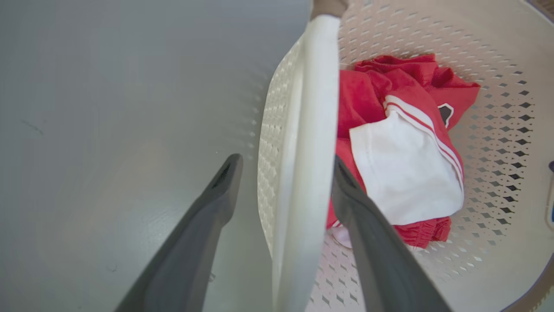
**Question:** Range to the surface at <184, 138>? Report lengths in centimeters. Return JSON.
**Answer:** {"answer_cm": 19.3}

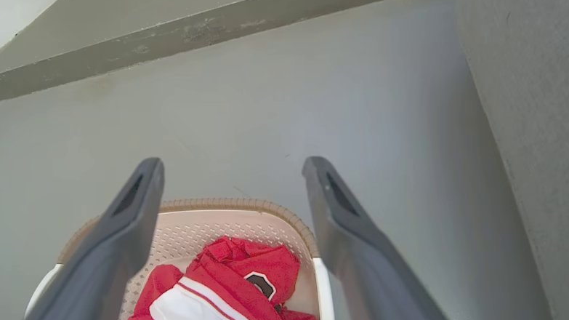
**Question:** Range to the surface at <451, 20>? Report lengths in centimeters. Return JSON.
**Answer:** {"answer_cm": 53.9}

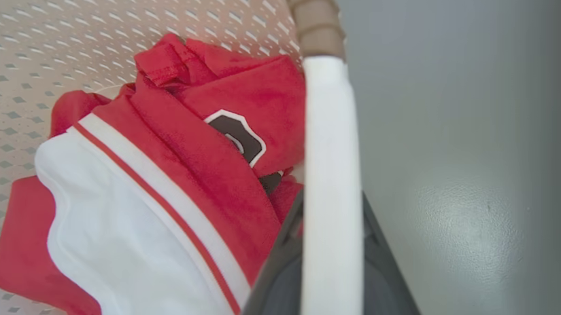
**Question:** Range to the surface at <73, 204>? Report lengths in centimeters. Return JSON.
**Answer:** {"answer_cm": 17.3}

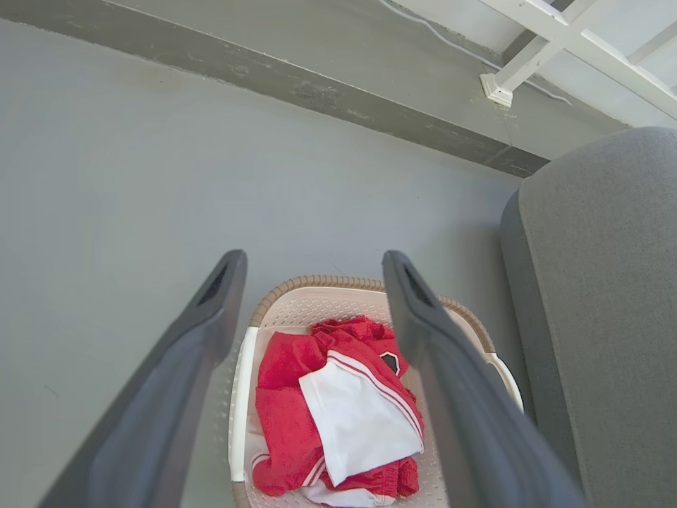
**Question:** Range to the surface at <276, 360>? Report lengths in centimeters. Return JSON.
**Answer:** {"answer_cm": 37.3}

